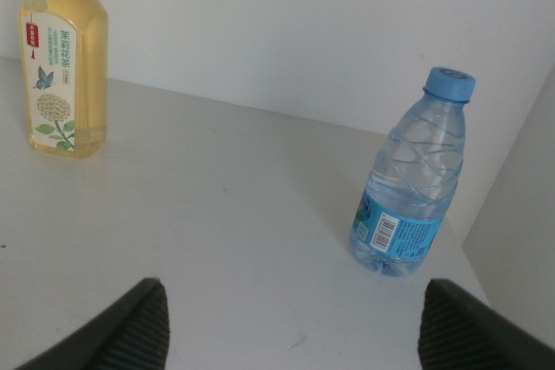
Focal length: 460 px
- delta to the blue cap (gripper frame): 4in right / 1in up / 9in forward
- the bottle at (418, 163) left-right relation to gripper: Right
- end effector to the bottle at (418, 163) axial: 9in
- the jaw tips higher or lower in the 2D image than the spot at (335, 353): Higher
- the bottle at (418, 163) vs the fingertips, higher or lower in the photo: Higher
